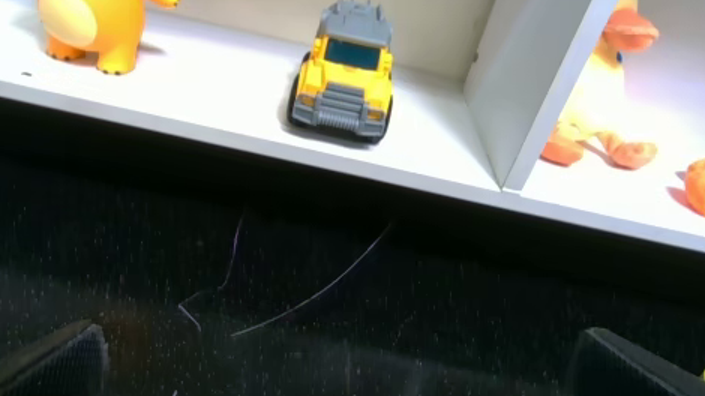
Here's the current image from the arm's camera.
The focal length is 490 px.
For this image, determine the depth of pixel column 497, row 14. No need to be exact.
around 39 cm
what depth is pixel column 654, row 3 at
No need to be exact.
around 39 cm
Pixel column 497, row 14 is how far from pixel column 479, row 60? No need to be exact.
around 4 cm
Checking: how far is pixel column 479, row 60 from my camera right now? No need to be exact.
around 41 cm
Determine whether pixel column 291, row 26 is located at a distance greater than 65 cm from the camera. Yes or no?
no
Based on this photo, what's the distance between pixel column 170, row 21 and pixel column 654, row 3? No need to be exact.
around 39 cm
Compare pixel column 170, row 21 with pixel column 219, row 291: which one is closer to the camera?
pixel column 219, row 291
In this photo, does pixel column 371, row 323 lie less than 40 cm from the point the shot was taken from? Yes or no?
yes
